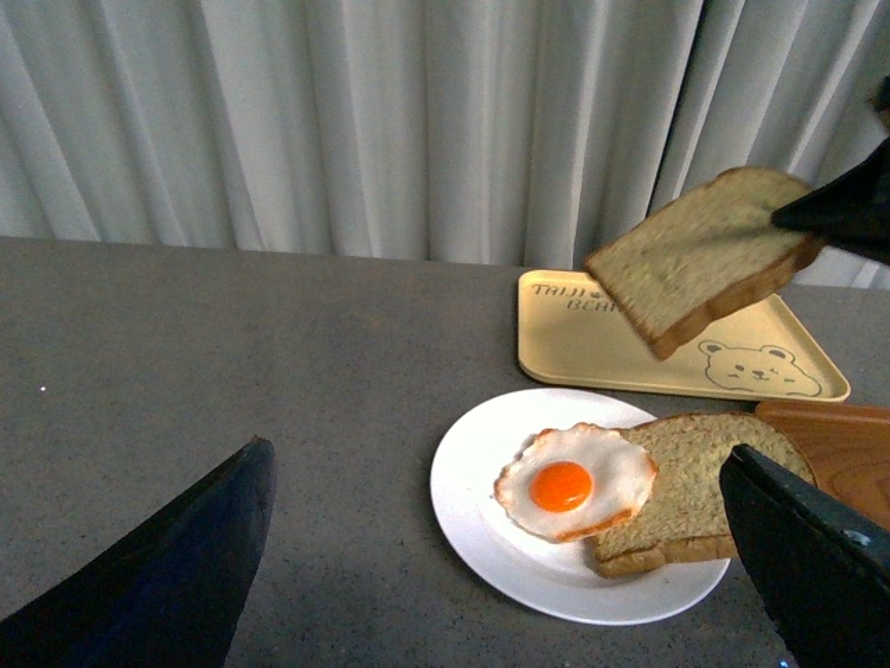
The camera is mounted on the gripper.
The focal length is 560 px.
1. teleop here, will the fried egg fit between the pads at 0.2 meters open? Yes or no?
Yes.
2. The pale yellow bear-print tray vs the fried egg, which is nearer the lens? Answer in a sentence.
The nearer to the camera, of the pale yellow bear-print tray and the fried egg, is the fried egg.
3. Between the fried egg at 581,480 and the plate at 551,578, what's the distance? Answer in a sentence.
Between the fried egg at 581,480 and the plate at 551,578, the distance is 0.069 meters.
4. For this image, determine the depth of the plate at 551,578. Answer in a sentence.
The distance between the camera and the plate at 551,578 comes out to 0.337 meters.
